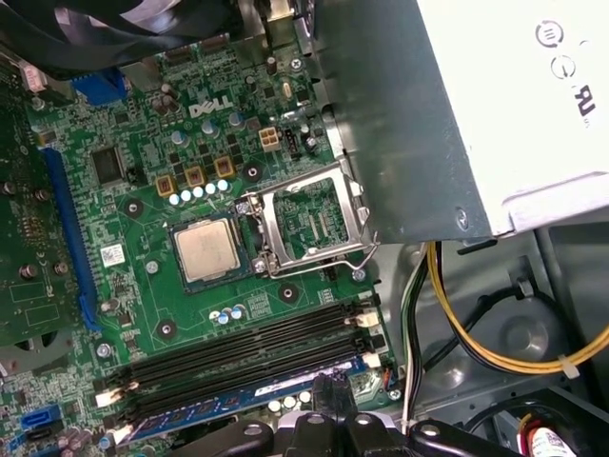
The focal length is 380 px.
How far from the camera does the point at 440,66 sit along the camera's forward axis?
0.286ft

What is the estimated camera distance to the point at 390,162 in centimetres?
14.4

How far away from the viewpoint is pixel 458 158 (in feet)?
0.295

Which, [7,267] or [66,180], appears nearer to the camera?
[7,267]

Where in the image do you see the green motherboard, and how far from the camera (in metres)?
[143,132], 0.232 metres

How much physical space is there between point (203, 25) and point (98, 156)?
107 millimetres

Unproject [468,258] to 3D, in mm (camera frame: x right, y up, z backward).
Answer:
(104, -16, -237)

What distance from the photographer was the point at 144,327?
22.6 centimetres

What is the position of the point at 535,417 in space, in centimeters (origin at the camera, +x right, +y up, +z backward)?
(11.1, -8.9, -17.9)

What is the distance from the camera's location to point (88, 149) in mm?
232

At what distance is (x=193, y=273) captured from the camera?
8.77 inches

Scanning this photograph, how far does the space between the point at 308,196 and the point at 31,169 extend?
0.155 metres

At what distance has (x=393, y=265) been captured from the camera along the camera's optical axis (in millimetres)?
234

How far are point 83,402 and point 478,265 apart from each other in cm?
25.6

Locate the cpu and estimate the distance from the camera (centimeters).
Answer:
[203, 251], 22.2 centimeters

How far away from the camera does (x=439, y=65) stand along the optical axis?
8.7 cm

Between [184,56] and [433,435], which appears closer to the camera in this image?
[433,435]

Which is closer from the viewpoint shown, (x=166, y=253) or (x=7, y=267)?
(x=7, y=267)

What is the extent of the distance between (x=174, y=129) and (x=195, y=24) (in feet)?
0.233
